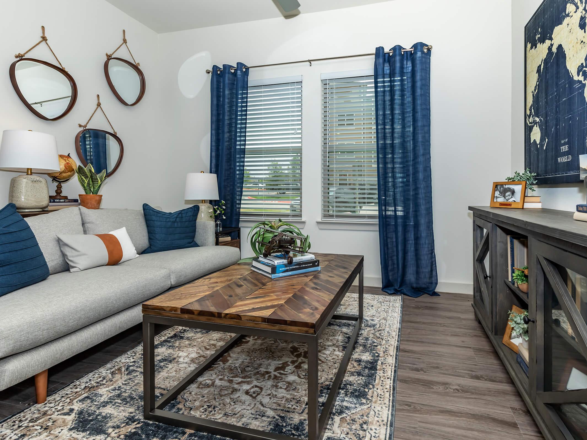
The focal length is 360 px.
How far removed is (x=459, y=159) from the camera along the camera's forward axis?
3.26m

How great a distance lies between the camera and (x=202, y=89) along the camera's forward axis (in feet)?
12.9

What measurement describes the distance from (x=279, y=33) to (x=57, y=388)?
350 centimetres

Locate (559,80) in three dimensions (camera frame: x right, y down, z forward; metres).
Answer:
(1.49, -0.79, 2.01)

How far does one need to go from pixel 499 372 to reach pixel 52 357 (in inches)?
82.9

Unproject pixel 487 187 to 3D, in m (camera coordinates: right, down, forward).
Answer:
(1.72, -0.29, 3.19)

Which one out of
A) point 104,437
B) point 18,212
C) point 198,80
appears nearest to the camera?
point 104,437

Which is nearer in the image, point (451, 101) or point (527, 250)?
point (527, 250)

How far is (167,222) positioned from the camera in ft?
10.1

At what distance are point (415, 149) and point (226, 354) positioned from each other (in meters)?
2.33

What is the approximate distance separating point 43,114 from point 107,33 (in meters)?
1.14

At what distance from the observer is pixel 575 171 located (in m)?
1.84

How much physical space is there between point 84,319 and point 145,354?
22.3 inches

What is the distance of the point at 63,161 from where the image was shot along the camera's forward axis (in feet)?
9.20

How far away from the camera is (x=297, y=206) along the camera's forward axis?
3742mm

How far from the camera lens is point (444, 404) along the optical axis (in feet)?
5.02

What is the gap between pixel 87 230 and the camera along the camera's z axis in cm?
262

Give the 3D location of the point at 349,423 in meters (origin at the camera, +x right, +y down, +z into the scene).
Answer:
(0.22, 0.79, 1.40)

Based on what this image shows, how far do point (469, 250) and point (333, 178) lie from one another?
4.70 ft

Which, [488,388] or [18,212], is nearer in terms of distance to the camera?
[488,388]

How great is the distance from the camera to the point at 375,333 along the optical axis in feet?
7.55

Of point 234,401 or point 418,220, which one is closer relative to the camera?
point 234,401

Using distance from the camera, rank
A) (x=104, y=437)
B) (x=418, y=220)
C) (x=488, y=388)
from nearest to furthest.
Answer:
(x=104, y=437) < (x=488, y=388) < (x=418, y=220)
